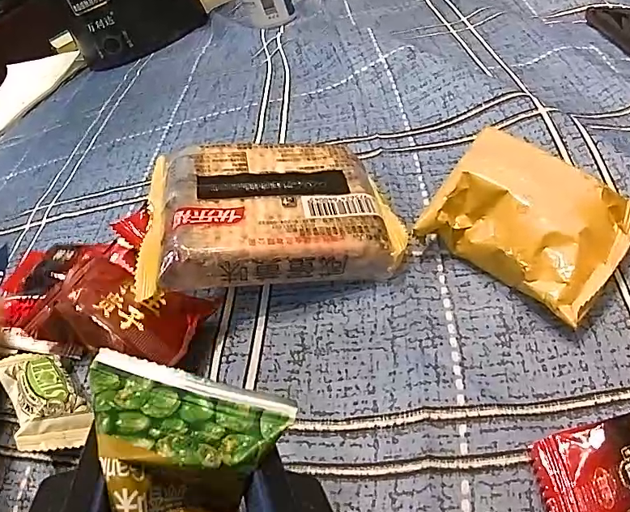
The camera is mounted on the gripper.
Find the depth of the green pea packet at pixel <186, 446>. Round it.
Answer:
Depth: 9 cm.
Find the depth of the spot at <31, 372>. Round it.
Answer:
Depth: 16 cm.
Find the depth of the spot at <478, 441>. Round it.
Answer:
Depth: 13 cm.
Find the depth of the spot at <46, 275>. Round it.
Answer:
Depth: 21 cm.
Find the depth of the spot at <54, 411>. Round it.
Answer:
Depth: 15 cm.
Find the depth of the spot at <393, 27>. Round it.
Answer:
Depth: 36 cm.
